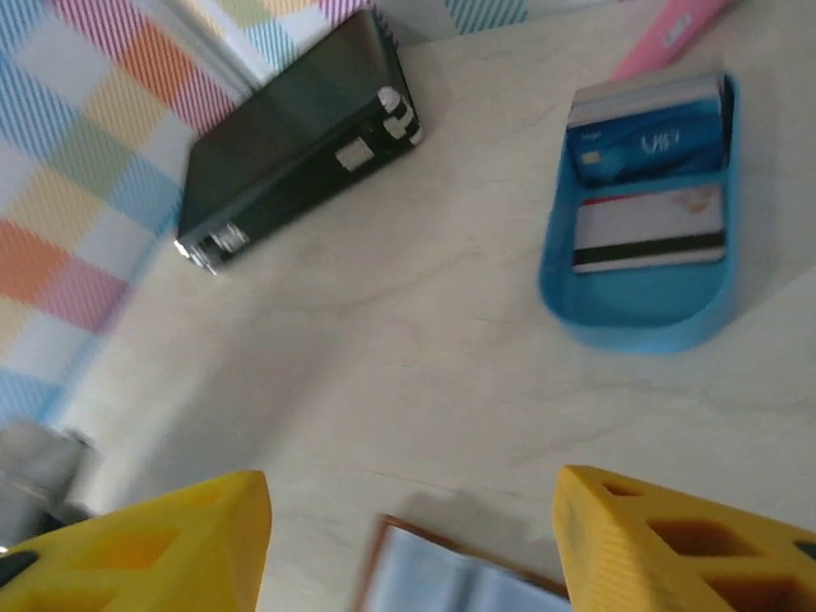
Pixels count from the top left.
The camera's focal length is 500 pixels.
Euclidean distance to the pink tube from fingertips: 40.8 centimeters
